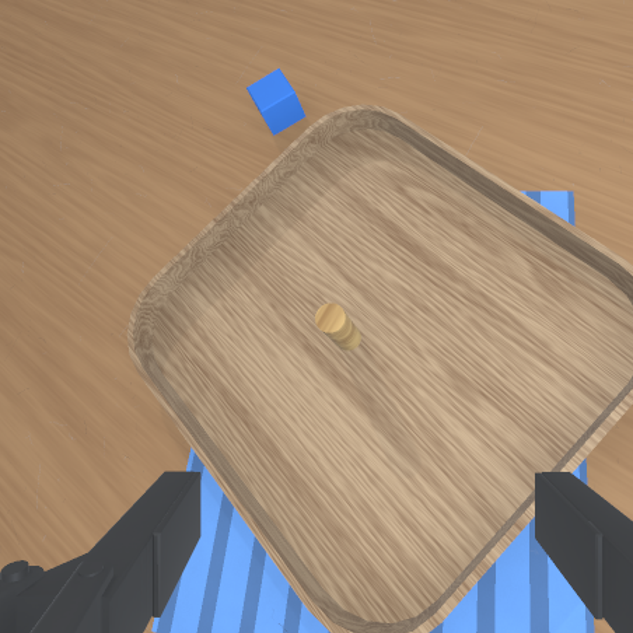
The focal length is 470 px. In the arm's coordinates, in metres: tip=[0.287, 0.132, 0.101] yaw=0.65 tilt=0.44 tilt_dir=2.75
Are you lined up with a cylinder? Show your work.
Cylinder: pixel (338, 327)
Spot straight below the gripper: (414, 477)
Error right in the image ≈ -0.039 m
Error up in the image ≈ 0.091 m
Image right, in the arm's axes = (cos(yaw), sin(yaw)) = (cos(0.65), sin(0.65)) = (0.796, 0.605)
Image up, in the arm's axes = (-sin(yaw), cos(yaw)) = (-0.605, 0.796)
Move = error right × image right + error up × image up = -0.039 × (0.796, 0.605) + 0.091 × (-0.605, 0.796) = (-0.086, 0.049) m
Goal = tip + move = (0.287, 0.132) + (-0.086, 0.049) = (0.201, 0.181) m
Length of the move = √((-0.086)² + 0.049²) = 0.099 m
Lined up (within 0.02 m)? 0.099 ≥ 0.02, so no
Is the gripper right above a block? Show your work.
Block: pixel (276, 101)
Spot straight below the gripper: (414, 477)
Error right in the image ≈ -0.100 m
Error up in the image ≈ 0.307 m
Image right, in the arm's axes = (cos(yaw), sin(yaw)) = (cos(0.65), sin(0.65)) = (0.796, 0.605)
Image up, in the arm's axes = (-sin(yaw), cos(yaw)) = (-0.605, 0.796)
Move = error right × image right + error up × image up = -0.100 × (0.796, 0.605) + 0.307 × (-0.605, 0.796) = (-0.265, 0.184) m
Goal = tip + move = (0.287, 0.132) + (-0.265, 0.184) = (0.022, 0.316) m
Length of the move = √((-0.265)² + 0.184²) = 0.323 m
Lined up (within 0.02 m)? 0.323 ≥ 0.02, so no
